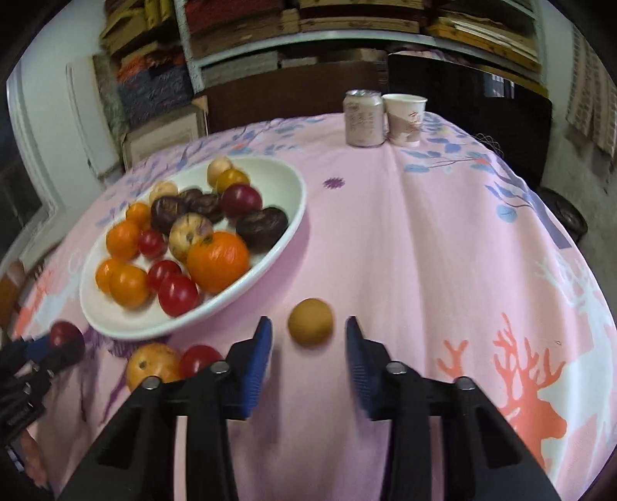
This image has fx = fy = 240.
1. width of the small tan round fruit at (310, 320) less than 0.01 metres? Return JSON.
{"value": false}
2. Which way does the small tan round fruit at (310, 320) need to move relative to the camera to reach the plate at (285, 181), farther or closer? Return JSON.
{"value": "farther"}
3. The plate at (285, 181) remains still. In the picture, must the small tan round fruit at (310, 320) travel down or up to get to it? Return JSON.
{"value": "up"}
